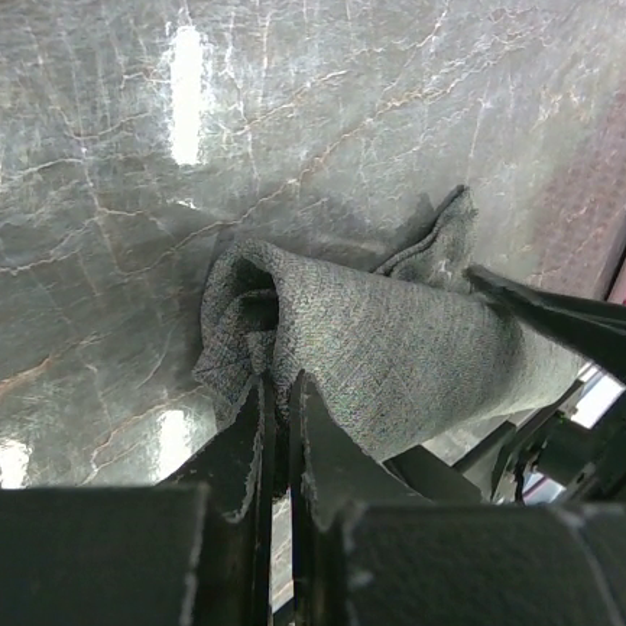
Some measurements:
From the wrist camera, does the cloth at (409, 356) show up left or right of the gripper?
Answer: Right
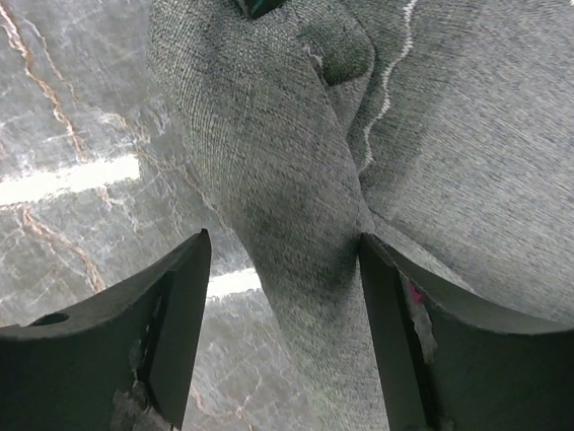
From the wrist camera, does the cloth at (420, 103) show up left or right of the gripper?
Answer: Right
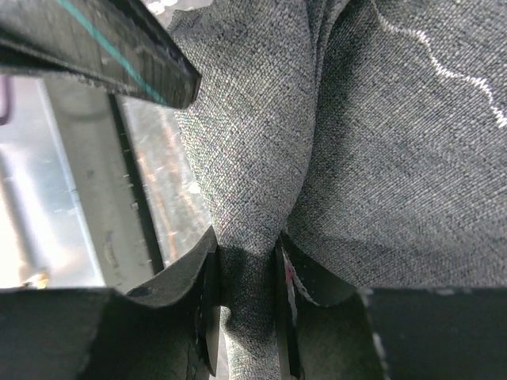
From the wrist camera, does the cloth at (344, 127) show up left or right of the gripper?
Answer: Right
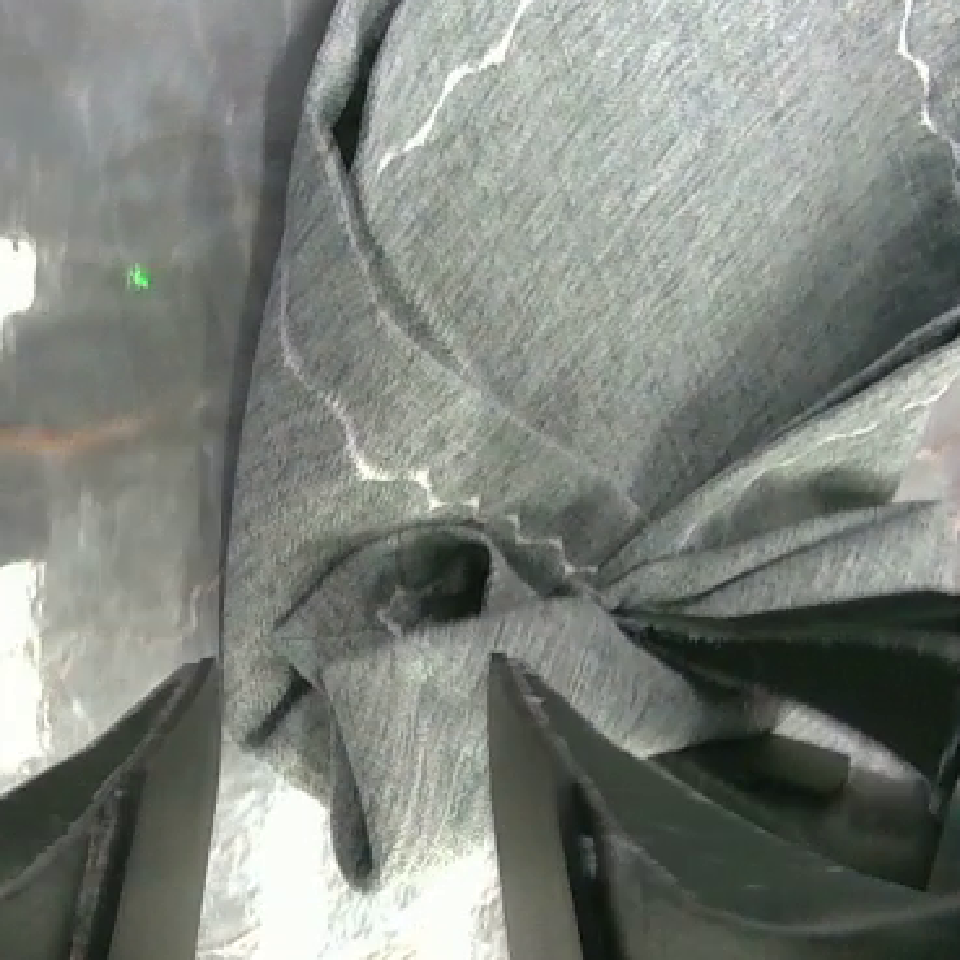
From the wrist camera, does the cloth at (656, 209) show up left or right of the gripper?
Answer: Right
